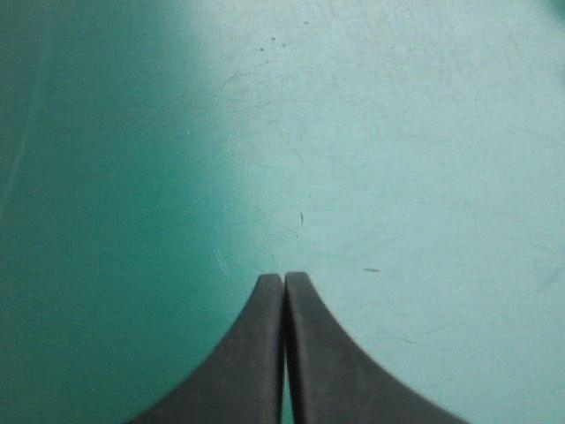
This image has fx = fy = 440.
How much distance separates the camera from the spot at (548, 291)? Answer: 24.2 cm.
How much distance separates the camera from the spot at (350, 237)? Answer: 25.7 cm.
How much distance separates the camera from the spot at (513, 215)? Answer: 26.1 cm.
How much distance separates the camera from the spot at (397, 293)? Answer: 24.2 cm.
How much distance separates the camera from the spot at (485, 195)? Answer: 26.7 cm.
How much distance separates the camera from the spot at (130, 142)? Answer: 29.0 cm.
